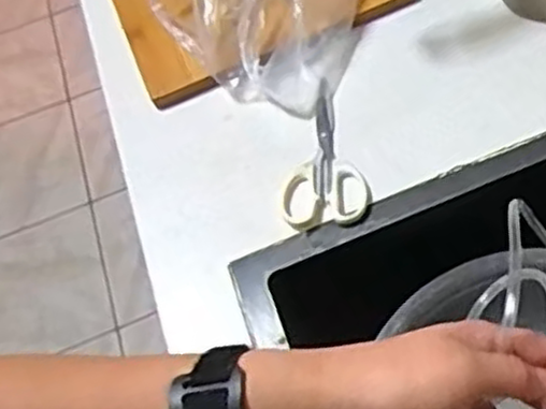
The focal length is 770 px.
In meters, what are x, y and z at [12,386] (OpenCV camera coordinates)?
(-0.120, 0.085, 0.405)

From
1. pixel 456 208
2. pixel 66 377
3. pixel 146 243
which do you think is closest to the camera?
pixel 66 377

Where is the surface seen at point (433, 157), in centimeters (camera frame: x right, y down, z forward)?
(14.5, -4.3, 68.8)

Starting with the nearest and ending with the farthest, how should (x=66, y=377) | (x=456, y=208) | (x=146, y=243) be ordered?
(x=66, y=377) < (x=456, y=208) < (x=146, y=243)

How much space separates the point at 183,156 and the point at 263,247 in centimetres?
13.6

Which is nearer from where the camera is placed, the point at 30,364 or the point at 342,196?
the point at 30,364

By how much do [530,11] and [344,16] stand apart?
0.19 meters

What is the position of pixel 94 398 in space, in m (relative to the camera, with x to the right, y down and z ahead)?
(-0.082, 0.091, 0.399)

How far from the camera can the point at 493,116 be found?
69.1 centimetres

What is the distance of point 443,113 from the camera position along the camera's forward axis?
2.328 feet

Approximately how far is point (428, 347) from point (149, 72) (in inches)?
19.84

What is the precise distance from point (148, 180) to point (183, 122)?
0.07 m

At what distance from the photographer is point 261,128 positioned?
75.0 cm

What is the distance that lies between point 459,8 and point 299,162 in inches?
9.44

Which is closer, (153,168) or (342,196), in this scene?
(342,196)

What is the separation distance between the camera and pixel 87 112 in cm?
187.3

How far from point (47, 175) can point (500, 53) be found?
49.14 inches

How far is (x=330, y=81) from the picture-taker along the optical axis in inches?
30.25

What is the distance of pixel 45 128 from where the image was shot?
1.84 metres

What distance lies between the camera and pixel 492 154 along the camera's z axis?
0.68m

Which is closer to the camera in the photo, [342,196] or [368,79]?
[342,196]

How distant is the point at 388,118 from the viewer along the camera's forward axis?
0.72 meters

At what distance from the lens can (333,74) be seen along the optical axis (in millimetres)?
781
